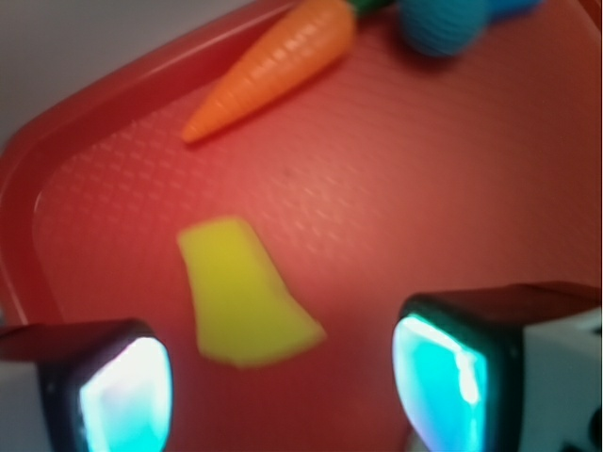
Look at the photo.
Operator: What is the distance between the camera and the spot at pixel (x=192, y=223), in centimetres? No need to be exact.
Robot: Somewhere near 14 centimeters.
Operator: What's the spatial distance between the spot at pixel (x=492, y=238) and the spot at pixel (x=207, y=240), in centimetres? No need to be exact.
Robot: Close to 13 centimeters.
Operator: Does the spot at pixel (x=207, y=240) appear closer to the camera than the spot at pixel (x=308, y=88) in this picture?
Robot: Yes.
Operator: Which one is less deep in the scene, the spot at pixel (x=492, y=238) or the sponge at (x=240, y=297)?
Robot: The sponge at (x=240, y=297) is the nearer one.
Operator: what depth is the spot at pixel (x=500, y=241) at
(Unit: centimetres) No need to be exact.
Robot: Somewhere near 15 centimeters.
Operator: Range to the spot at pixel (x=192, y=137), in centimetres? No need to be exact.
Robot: Close to 14 centimeters.
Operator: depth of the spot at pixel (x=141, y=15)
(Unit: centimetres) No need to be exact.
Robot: The camera is 13 centimeters from the spot at pixel (x=141, y=15).
